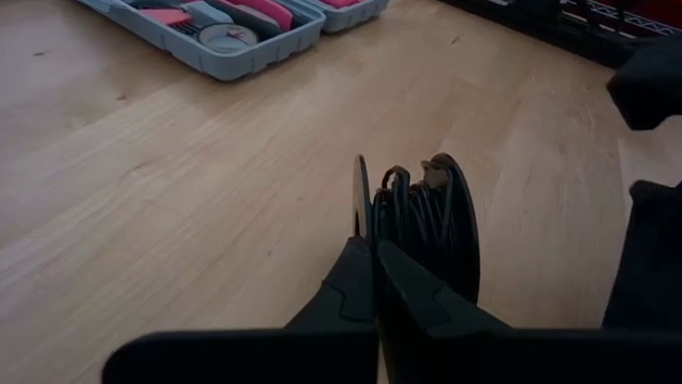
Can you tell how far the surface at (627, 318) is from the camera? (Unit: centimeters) 13.7 cm
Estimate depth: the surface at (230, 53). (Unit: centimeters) 22.6 cm
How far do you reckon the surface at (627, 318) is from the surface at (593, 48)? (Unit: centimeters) 40.4 cm
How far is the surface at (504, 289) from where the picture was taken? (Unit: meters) 0.176 m
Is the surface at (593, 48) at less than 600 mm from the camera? Yes
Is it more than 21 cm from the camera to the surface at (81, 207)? No
